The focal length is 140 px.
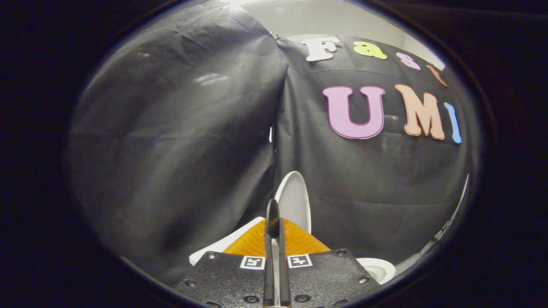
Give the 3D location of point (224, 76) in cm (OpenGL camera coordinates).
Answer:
(-16.7, 28.6, -33.3)

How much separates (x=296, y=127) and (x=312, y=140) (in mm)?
95

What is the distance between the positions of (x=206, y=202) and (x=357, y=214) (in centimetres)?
55.7

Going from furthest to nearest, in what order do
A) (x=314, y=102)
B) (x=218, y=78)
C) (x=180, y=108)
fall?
(x=314, y=102)
(x=218, y=78)
(x=180, y=108)

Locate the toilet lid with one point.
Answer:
(296,199)

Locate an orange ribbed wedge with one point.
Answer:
[295, 244]

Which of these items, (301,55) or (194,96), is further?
(301,55)

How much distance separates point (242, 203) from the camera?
1.154 ft

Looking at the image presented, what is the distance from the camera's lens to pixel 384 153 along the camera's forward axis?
43.5 centimetres

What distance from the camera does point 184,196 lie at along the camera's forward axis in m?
0.227

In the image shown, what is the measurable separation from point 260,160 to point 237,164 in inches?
4.16

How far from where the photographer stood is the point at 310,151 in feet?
1.869

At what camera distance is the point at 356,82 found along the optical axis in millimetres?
479

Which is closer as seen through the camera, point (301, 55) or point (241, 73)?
point (241, 73)

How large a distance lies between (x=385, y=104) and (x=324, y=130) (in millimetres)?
342

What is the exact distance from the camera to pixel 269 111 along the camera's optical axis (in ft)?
1.746

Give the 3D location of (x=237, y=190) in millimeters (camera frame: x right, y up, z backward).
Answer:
(-109, -104, -356)

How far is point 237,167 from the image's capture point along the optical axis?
375 mm

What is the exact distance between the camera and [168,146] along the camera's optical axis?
0.213m

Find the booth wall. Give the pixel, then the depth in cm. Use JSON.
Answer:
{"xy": [171, 141], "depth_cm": 21.9}
